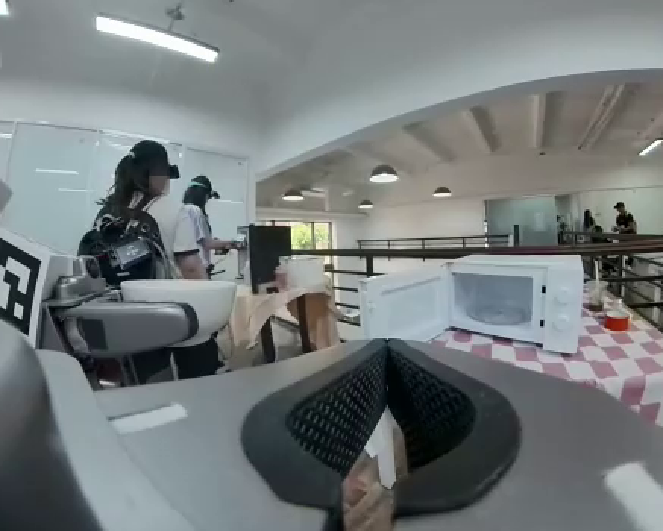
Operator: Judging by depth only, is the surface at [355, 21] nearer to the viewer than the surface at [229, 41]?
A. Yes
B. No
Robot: A.
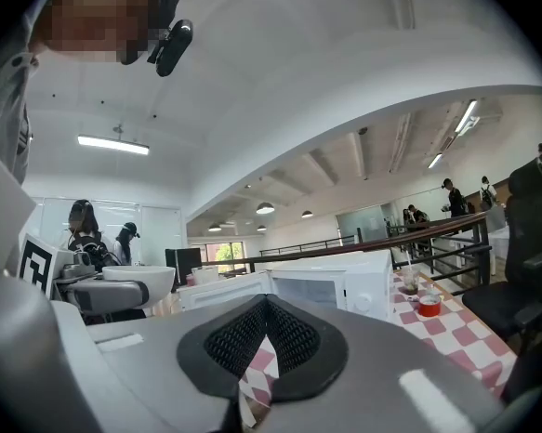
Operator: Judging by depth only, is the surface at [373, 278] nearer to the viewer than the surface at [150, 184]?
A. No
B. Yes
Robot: B.
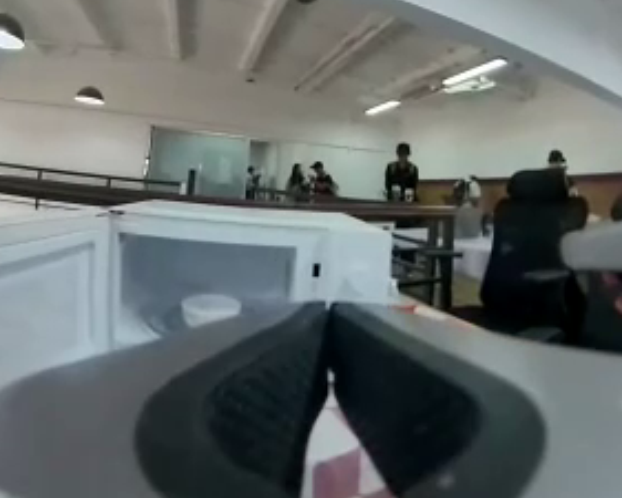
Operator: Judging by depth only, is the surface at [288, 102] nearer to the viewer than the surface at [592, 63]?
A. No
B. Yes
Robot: A.
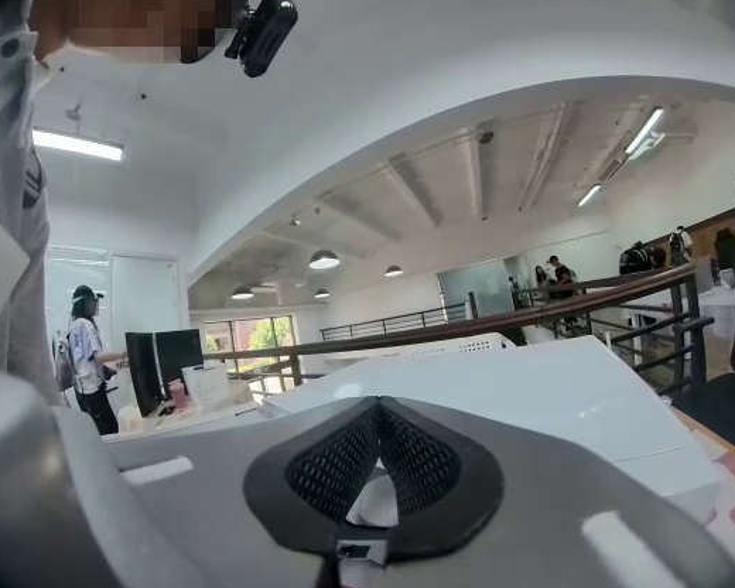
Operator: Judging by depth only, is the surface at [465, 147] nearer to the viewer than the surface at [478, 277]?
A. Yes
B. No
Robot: A.
